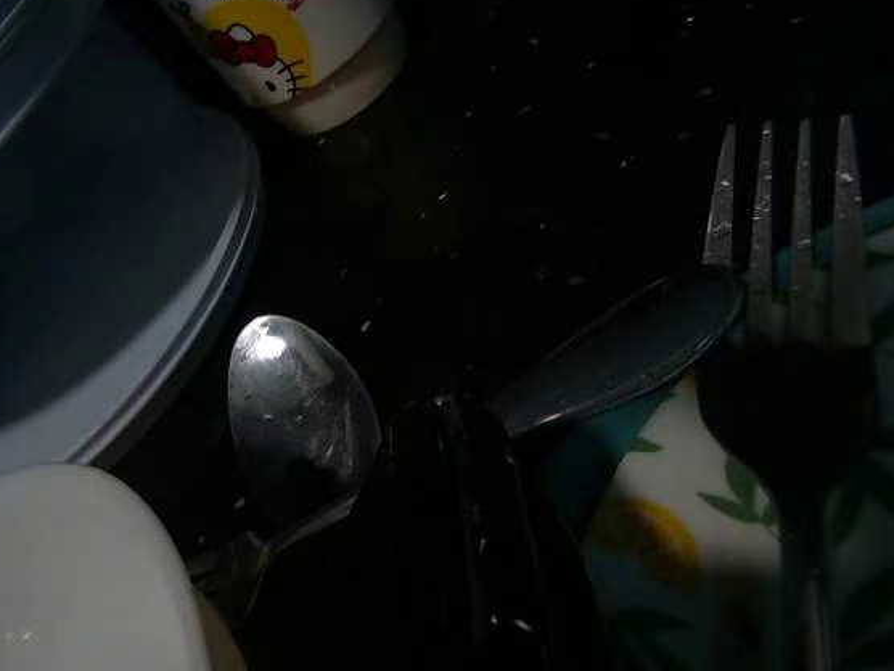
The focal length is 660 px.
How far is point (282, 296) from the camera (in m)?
0.224
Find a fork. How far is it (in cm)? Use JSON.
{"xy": [816, 361], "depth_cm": 11.9}
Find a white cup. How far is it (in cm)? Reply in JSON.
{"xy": [280, 18], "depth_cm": 22.4}
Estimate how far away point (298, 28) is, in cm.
22.8
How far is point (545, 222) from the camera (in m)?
0.181
